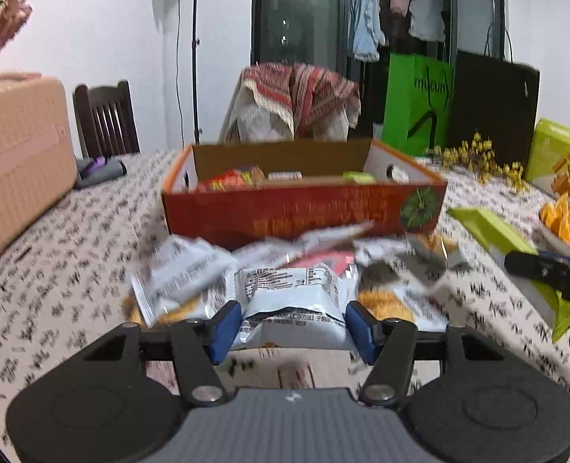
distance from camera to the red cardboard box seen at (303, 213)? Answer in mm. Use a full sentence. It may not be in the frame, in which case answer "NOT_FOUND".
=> The distance between the camera and the red cardboard box seen at (303, 213) comes out to 307 millimeters.
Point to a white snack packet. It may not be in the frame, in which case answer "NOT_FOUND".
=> (293, 308)
